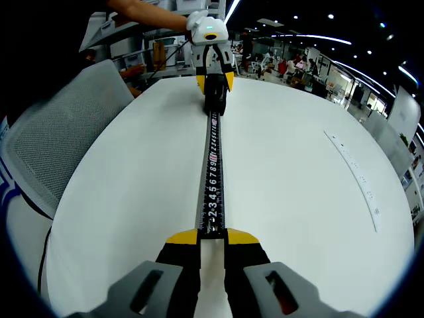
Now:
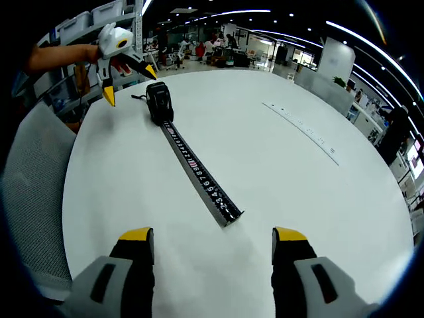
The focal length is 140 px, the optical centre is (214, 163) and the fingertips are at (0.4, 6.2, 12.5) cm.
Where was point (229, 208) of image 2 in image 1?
[216, 219]
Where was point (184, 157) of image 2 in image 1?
[209, 148]
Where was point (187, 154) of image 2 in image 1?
[214, 147]
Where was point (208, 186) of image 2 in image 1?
[212, 185]
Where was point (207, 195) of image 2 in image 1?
[203, 192]
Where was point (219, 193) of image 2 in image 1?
[218, 197]
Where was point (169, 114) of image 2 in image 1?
[221, 107]
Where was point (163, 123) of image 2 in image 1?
[211, 113]
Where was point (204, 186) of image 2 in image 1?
[208, 183]
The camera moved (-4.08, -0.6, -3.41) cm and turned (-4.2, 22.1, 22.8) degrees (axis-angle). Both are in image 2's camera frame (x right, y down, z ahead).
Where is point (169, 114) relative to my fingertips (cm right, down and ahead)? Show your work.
Match in image 1: (221, 107)
Lens distortion: small
With the camera's turn undone = (221, 107) rotated by (4.2, -22.1, -22.8) degrees = (138, 102)
Disparity in x = 138 - 169 = -31 px
Pixels from centre = 138 - 214 = -76 px
Depth = (focal length × move right - pixels from centre × move ahead) / disparity = (140 × (-4.08) - (-76) × (-3.41)) / (-31) = (-571.2 - 259.16) / (-31) = -830.36 / (-31) = 26.8 cm
Right of the camera ≈ -9.3 cm
Down from the camera ≈ -10.3 cm
Offset = (right, down, depth) - fingertips = (-9.3, -10.3, 26.8) - (0.4, 6.2, 12.5) = (-9.7, -16.5, 14.3) cm
Is that point where the fingertips would close? no
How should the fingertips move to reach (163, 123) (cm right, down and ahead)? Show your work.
Match in image 1: (211, 113)
Lens distortion: too large to triangulate
Estimated depth ≈ 27.5 cm
Right of the camera ≈ -10.9 cm
Down from the camera ≈ -8.6 cm
Offset = (right, down, depth) - fingertips = (-10.9, -8.6, 27.5) - (0.4, 6.2, 12.5) = (-11.3, -14.8, 15.0) cm
Is that point where the fingertips would close? no
